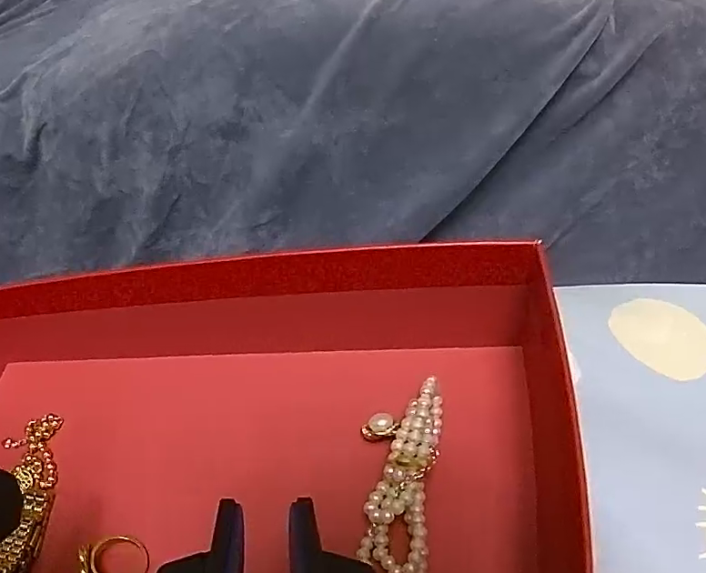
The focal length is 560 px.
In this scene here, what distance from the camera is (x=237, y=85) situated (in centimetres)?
56.7

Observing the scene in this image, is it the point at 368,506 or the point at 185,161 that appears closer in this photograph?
the point at 368,506

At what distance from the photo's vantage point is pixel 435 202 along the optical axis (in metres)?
0.610

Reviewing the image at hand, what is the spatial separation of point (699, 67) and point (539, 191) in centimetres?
25.4

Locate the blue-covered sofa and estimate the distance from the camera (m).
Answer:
(354, 52), 0.544 m

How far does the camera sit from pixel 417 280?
0.589 feet

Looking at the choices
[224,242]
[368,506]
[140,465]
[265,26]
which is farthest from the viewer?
[224,242]

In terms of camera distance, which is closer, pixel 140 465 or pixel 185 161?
pixel 140 465

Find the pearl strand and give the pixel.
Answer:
[404,488]

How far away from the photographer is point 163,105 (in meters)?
0.576

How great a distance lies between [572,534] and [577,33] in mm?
555

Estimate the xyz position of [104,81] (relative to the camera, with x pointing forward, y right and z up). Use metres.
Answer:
(0.565, -0.271, 0.244)

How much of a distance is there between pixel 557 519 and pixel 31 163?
69.8 cm

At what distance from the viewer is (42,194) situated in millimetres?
637

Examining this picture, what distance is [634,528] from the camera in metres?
0.148

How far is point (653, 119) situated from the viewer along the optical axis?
21.40 inches

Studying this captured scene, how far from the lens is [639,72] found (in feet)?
1.726

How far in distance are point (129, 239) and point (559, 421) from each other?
636mm

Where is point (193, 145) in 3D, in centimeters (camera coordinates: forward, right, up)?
(60.0, -17.4, 16.3)
